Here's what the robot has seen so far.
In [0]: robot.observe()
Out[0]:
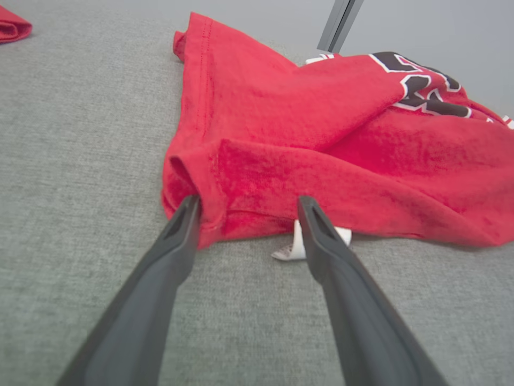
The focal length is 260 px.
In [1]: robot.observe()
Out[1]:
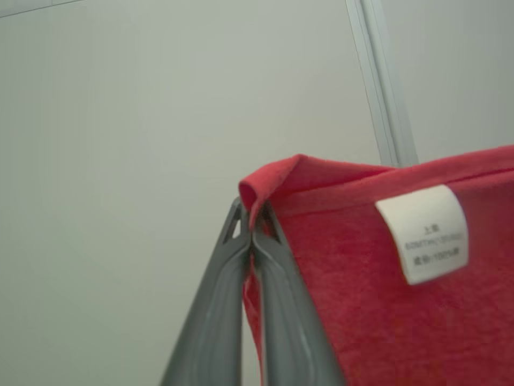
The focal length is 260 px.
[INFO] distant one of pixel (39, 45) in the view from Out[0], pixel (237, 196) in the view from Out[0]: pixel (39, 45) in the view from Out[0]
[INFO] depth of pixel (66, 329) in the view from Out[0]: 91 millimeters
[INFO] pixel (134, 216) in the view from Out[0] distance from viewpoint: 119 millimeters
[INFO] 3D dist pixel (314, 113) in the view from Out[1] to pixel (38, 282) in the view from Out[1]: 578 millimeters
